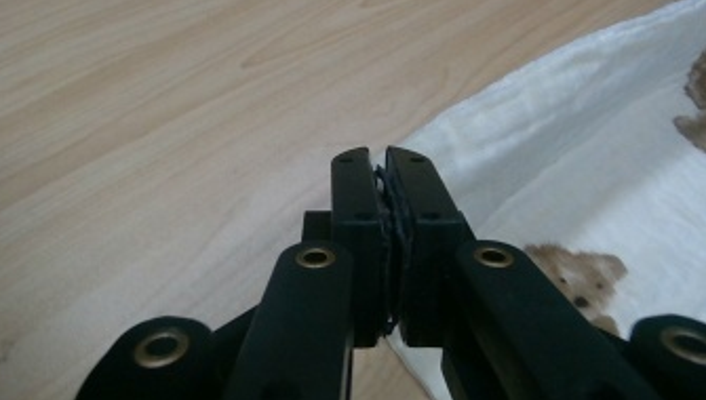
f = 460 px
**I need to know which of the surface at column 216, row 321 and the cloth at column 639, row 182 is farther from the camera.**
The cloth at column 639, row 182.

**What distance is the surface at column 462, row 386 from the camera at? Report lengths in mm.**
About 76 mm.

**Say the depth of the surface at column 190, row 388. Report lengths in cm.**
About 5.5 cm.

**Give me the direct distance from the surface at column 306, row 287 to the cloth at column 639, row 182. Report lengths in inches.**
About 7.9 in.

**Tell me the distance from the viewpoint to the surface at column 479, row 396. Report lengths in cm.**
About 7.1 cm.

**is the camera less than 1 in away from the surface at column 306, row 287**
No.

